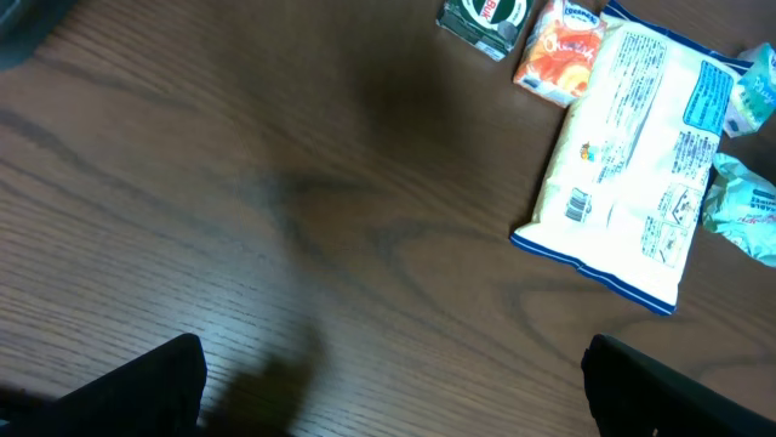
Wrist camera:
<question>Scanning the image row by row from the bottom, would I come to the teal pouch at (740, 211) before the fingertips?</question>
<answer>No.</answer>
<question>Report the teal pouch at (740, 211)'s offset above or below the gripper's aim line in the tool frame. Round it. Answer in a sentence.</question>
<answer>Move the gripper 7 centimeters down.</answer>
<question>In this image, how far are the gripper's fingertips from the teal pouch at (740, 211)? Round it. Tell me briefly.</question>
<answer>Estimated at 38 centimeters.</answer>
